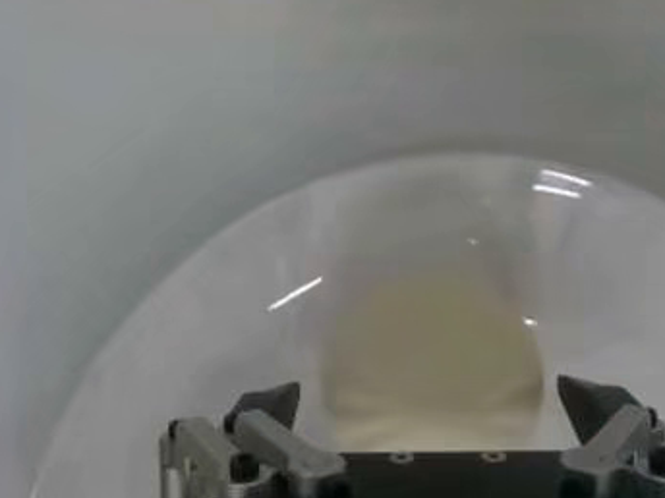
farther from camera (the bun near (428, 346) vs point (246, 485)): The bun near (428, 346)
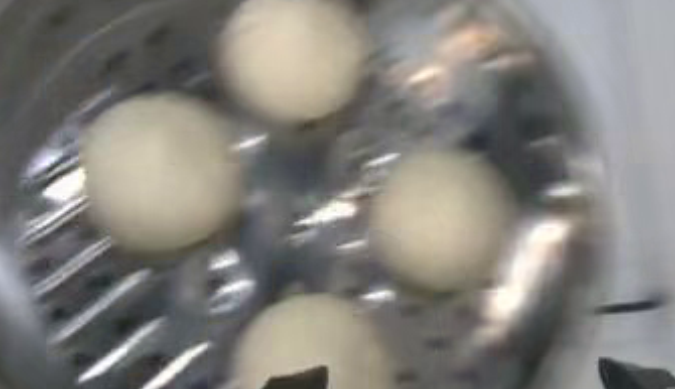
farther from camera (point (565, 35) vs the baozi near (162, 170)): Point (565, 35)
